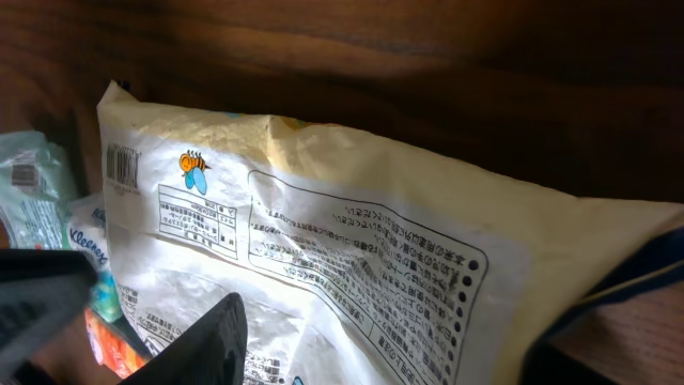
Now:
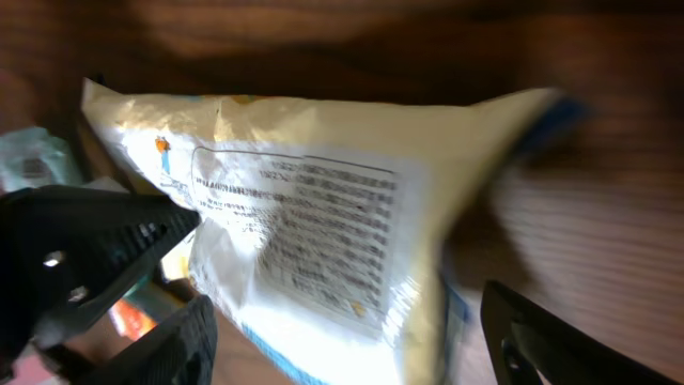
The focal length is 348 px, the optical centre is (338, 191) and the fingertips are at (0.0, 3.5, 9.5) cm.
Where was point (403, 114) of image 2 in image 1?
[496, 185]
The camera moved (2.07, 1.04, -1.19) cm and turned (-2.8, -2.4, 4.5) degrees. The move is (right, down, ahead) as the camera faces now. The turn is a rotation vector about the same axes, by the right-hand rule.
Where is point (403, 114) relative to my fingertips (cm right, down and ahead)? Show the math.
Same point in image 1: (496, 185)
Lens distortion: small
Without the rotation = (496, 185) rotated by (2.8, 2.4, -4.5) degrees = (513, 154)
Disparity in x = 513 - 403 = 110 px
Pixels from centre = 513 - 338 = 175 px
Depth = (focal length × move right - pixels from centre × move ahead) / disparity = (348 × 2.07 - 175 × (-1.19)) / 110 = (720.36 - (-208.25)) / 110 = 928.61 / 110 = 8.4 cm
Right of the camera = (x - centre x) × depth / focal length = (403 - 338) × 8.4 / 348 = 1.6 cm
Down from the camera = (y - centre y) × depth / focal length = (114 - 191) × 8.4 / 348 = -1.9 cm
From the fingertips = (right, down, depth) - fingertips = (1.6, -1.9, 8.4) - (0.0, 3.5, 9.5) = (1.6, -5.4, -1.1) cm
Is that point where the fingertips would close? no
